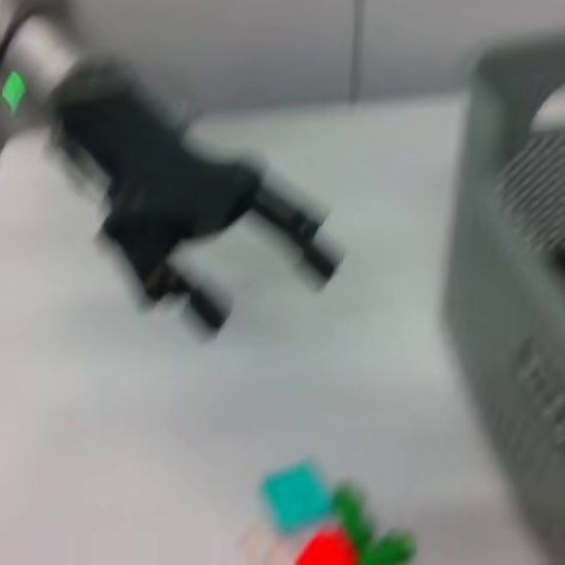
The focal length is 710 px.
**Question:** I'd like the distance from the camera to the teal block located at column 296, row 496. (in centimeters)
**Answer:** 38.6 centimeters

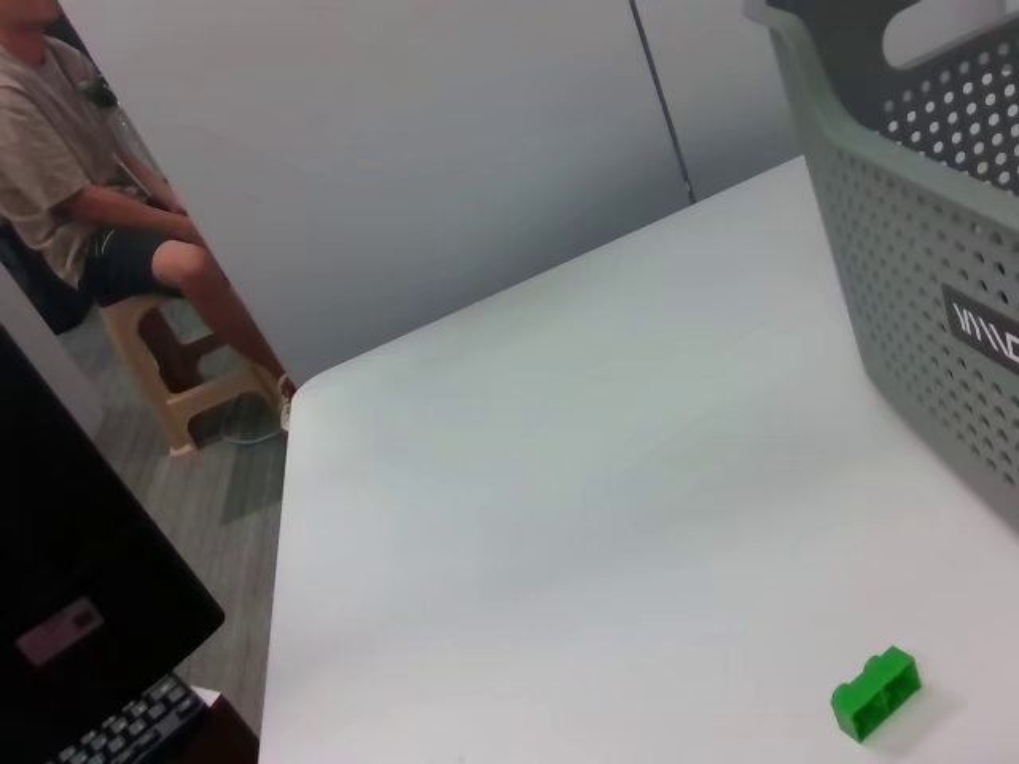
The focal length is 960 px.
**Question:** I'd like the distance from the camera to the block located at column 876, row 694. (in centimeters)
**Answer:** 33.0 centimeters

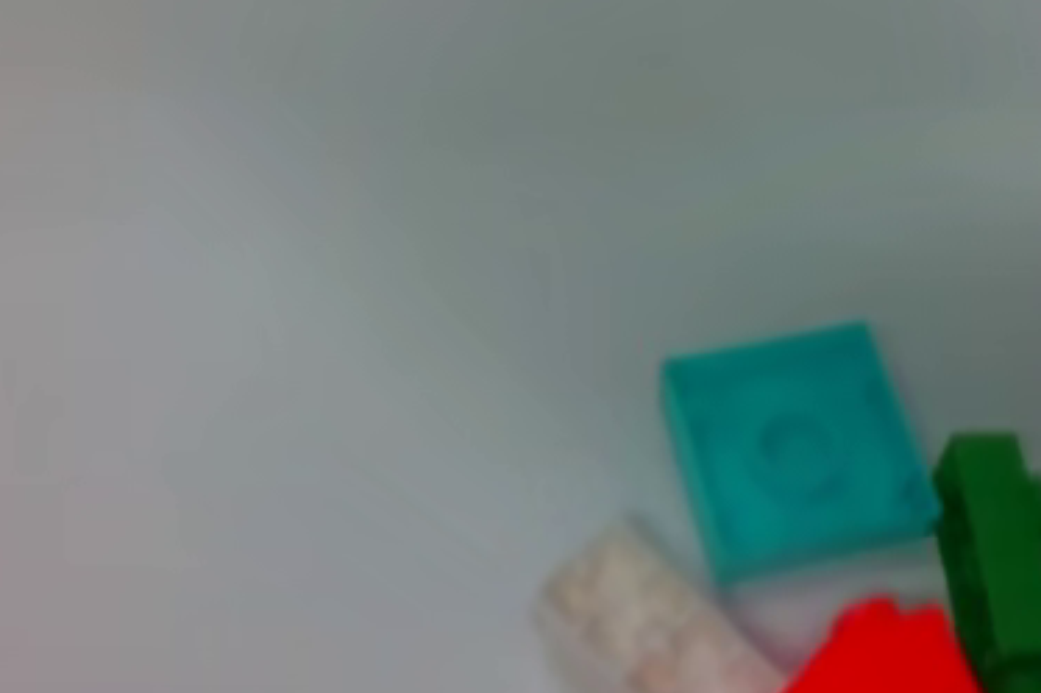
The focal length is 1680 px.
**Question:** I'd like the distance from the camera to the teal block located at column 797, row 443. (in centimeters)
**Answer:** 23.1 centimeters

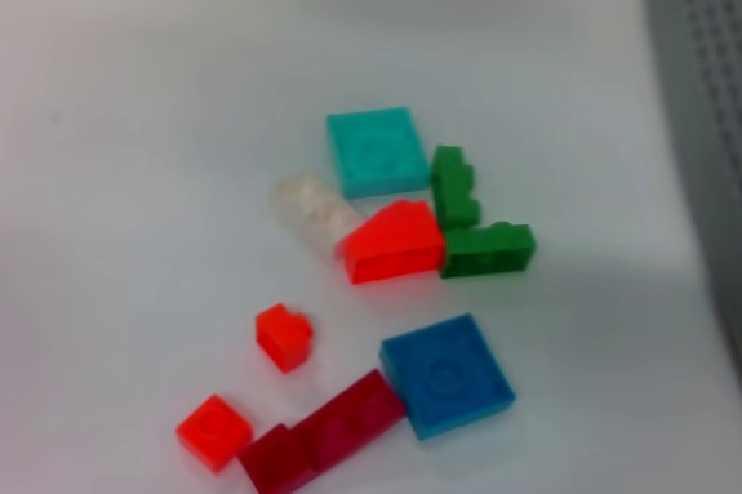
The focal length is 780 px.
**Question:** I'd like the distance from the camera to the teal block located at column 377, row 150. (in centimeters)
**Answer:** 28.1 centimeters

